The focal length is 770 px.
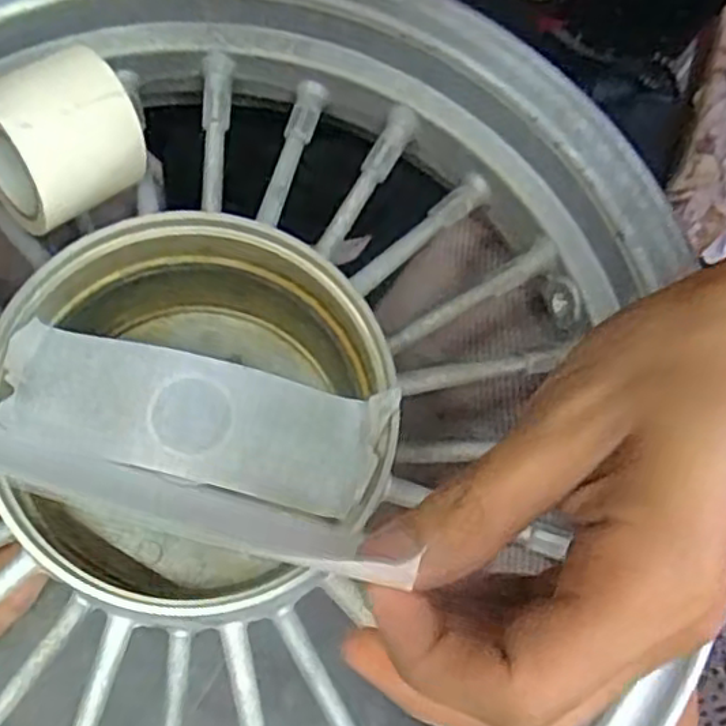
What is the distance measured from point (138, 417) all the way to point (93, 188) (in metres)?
0.091

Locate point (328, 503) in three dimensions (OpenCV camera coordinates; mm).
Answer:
(-14, 55, 289)

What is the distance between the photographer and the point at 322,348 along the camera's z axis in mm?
346

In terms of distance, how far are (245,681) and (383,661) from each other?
0.286 feet

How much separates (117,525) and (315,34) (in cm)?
22.0

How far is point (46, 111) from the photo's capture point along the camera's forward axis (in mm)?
282

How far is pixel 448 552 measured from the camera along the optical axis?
18.0cm

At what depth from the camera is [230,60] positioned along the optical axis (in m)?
0.354

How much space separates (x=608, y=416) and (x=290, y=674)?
0.643 meters

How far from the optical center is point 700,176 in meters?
0.424

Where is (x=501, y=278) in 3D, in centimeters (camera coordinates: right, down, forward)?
(5.5, -3.1, 34.5)

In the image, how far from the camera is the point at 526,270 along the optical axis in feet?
1.127

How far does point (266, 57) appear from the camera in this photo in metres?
0.354

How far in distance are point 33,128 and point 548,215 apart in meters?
0.202

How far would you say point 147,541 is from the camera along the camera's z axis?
30.6 centimetres

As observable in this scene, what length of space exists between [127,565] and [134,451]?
6.0 centimetres

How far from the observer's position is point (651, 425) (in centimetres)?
17.6

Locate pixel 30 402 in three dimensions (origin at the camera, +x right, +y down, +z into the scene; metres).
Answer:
(-0.130, 0.016, 0.284)
